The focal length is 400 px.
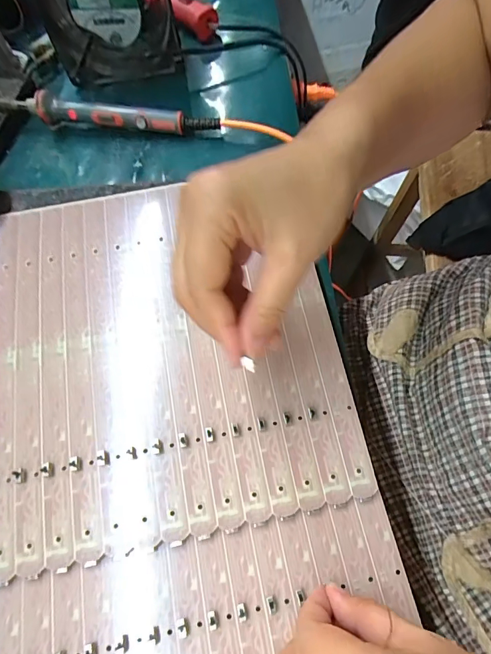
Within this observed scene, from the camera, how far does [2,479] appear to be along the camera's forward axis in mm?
259

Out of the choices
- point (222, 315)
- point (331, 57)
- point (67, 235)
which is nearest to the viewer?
point (222, 315)

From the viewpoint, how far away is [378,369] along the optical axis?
38.1 cm

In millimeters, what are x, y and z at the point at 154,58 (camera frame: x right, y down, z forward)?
(-88, -265, 479)

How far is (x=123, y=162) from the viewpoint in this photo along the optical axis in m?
0.429

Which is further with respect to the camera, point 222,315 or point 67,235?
point 67,235

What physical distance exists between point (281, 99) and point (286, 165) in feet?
1.305

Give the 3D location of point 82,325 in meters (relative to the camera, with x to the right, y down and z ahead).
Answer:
(-0.117, 0.004, 0.310)

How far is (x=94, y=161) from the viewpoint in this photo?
435mm

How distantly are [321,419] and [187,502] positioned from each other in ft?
0.333

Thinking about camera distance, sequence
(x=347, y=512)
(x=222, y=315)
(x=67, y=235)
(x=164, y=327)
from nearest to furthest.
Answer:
(x=222, y=315)
(x=347, y=512)
(x=164, y=327)
(x=67, y=235)

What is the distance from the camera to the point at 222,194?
7.58 inches

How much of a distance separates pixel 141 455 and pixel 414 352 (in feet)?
0.879

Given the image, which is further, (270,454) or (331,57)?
(331,57)

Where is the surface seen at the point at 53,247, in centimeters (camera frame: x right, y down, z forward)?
(-14.9, -5.6, 35.1)

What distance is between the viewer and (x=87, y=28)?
1.497ft

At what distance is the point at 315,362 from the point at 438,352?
130 mm

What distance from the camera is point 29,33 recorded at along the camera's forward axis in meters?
0.545

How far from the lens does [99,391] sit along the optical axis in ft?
0.929

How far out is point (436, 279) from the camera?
41.0 cm

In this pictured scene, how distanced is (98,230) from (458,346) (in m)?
0.306

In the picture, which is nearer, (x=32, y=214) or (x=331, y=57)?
(x=32, y=214)

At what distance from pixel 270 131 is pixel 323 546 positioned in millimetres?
364
